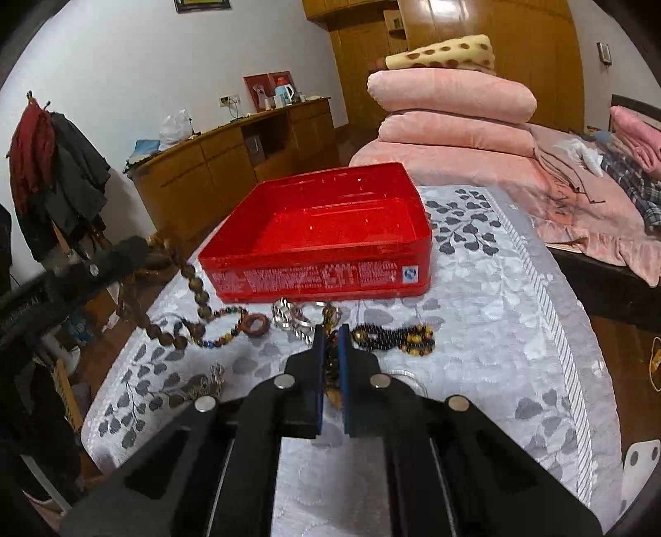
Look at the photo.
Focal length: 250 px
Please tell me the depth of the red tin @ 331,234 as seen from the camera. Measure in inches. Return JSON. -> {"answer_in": 14.4}
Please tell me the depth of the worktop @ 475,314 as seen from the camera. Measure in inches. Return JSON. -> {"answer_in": 8.4}
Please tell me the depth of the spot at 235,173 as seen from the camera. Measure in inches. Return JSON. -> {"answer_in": 66.3}
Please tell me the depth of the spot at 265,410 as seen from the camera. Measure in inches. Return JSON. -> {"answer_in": 2.5}
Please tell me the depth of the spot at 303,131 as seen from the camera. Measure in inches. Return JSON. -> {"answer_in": 86.5}
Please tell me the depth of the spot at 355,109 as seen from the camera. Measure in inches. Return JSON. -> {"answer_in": 133.4}
